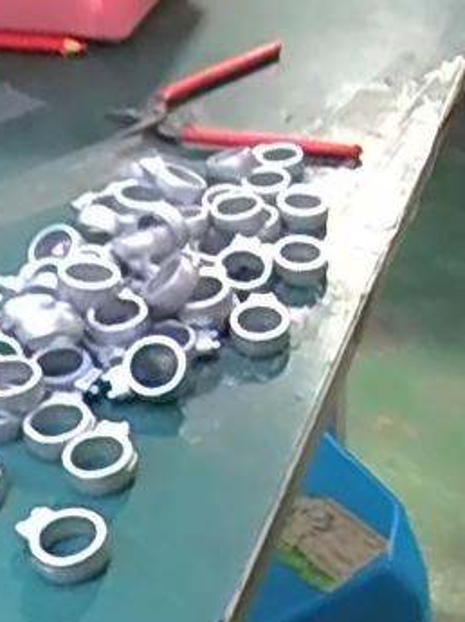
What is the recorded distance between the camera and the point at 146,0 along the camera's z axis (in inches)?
27.83

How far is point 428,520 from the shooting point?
1296 millimetres

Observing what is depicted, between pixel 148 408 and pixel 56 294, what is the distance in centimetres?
6.3

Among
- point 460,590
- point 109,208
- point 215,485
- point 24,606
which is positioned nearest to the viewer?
point 24,606

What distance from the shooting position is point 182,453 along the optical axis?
40.1 cm

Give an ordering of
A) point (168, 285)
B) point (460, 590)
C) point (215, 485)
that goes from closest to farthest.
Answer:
point (215, 485)
point (168, 285)
point (460, 590)

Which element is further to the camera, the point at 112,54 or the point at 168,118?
the point at 112,54

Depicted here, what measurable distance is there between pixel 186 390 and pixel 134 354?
0.03 m

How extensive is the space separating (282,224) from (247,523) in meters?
0.19

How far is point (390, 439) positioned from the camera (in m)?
1.39

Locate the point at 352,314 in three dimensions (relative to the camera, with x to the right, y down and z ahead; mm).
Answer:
(53, 2, 467)

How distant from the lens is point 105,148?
0.60 metres

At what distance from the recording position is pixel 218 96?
2.087ft

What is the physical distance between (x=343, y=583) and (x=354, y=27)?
0.37m

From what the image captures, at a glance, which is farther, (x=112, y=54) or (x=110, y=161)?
(x=112, y=54)

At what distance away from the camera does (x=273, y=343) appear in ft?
1.46

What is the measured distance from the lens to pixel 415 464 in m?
1.37

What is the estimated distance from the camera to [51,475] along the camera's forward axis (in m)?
0.39

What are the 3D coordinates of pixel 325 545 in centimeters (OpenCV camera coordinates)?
(6.1, 15.4, 68.3)

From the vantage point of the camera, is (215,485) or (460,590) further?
(460,590)

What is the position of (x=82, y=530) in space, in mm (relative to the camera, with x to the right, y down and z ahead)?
(-51, 76, 364)

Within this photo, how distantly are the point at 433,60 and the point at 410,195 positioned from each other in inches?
6.10

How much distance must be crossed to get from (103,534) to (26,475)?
0.05m
